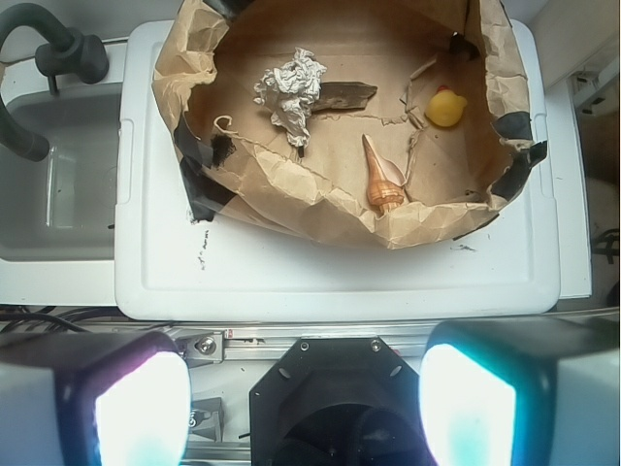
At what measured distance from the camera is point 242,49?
11.61 inches

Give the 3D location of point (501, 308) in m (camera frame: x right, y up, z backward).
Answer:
(0.190, -0.065, -0.286)

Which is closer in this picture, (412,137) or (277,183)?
(277,183)

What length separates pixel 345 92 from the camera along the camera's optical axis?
28.9 cm

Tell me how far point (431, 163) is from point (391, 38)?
125mm

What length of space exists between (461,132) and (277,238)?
19.5cm

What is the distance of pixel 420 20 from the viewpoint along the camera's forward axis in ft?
0.90

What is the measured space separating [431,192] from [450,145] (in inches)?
1.95

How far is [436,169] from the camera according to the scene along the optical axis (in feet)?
0.94

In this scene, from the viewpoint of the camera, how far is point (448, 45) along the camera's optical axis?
0.932ft

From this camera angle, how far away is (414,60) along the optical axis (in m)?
0.30

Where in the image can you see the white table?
(331, 282)

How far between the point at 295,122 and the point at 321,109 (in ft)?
0.14

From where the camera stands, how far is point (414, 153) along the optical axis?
289 millimetres

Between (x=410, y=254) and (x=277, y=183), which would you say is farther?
(x=410, y=254)

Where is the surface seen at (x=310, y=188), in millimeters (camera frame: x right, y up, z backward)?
(9, 29, -187)

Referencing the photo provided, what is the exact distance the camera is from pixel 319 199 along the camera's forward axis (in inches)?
7.33
